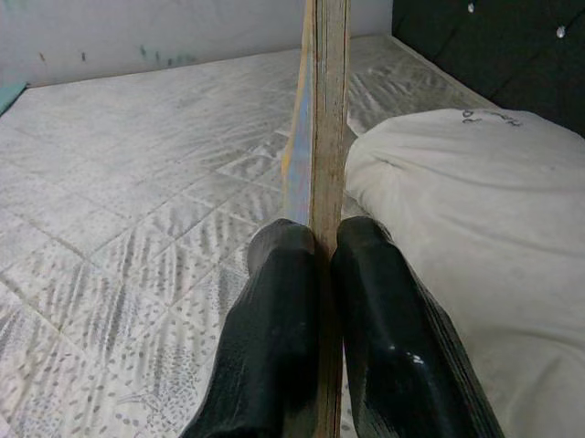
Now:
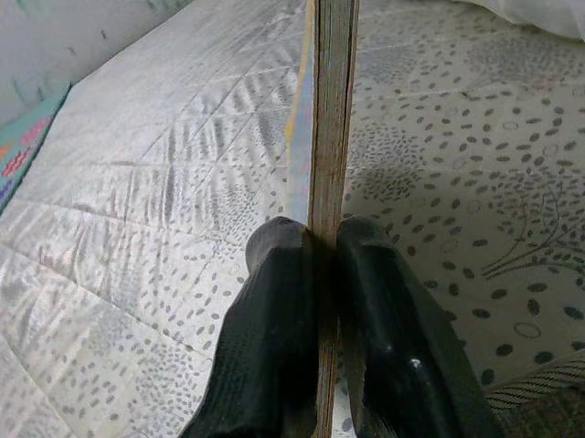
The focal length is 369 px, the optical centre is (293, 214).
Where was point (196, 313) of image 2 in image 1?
out of view
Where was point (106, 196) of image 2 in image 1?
[42, 282]
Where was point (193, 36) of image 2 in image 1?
[177, 115]
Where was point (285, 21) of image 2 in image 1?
[265, 163]
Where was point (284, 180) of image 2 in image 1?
hidden
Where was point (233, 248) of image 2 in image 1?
[166, 425]
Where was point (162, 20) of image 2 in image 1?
[149, 68]
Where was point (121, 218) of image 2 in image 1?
[55, 323]
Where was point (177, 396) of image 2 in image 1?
out of view
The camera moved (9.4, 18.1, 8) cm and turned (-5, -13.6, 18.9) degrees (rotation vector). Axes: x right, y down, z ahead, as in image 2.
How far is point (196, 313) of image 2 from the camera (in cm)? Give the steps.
Match in image 1: out of view, so can't triangulate
Depth by eye ≈ 33.0 cm
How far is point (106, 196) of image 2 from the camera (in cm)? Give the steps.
Match in image 1: (42, 282)
Lens distortion: small
Without the rotation = (42, 282) rotated by (5, 13.6, -18.9) degrees = (181, 298)
Disparity in y = 298 - 196 = 102 px
Pixels from centre = 298 - 214 = 84 px
Depth = (focal length * move down - pixels from centre * move ahead) / disparity = (369 * 18.1 - 84 * 8) / 102 = (6678.9 - 672) / 102 = 6006.9 / 102 = 58.9 cm
